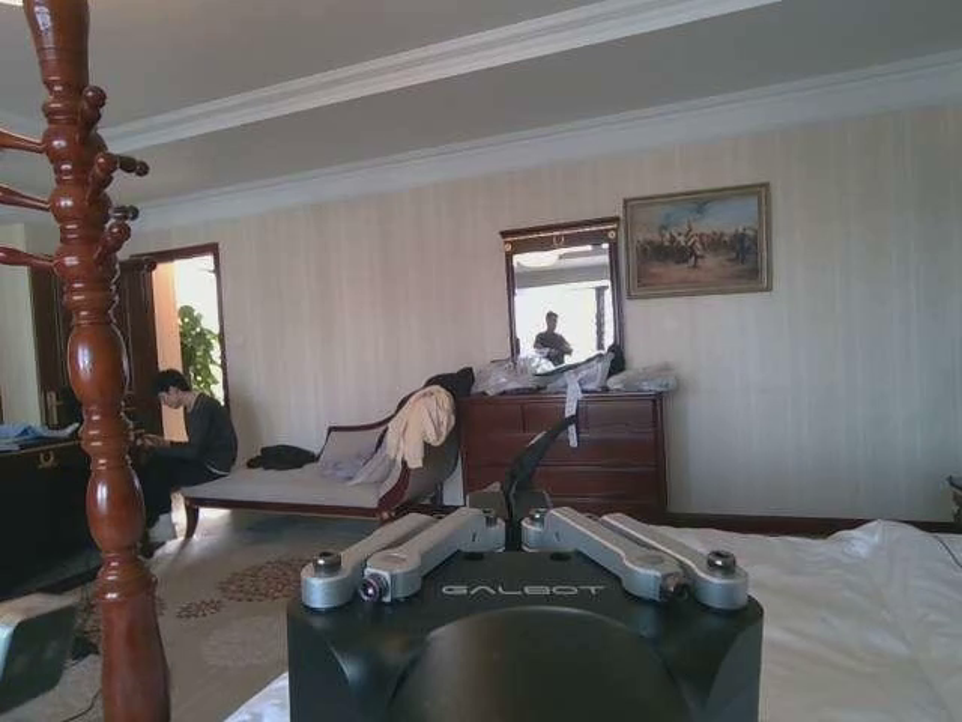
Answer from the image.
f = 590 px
distance from the black cloth at (212, 439) to the wooden coat stand at (95, 229) is roughly 3.29 m
Edge to edge, the cream garment at (423, 421) spans 0.30 m.
Tip to tip, the cream garment at (423, 421) measures about 0.48 m.
From the camera's viewpoint, the farther of the black cloth at (212, 439) and the cream garment at (423, 421) is the black cloth.
From the viewpoint of this photo, the wooden coat stand is 0.94 m away.
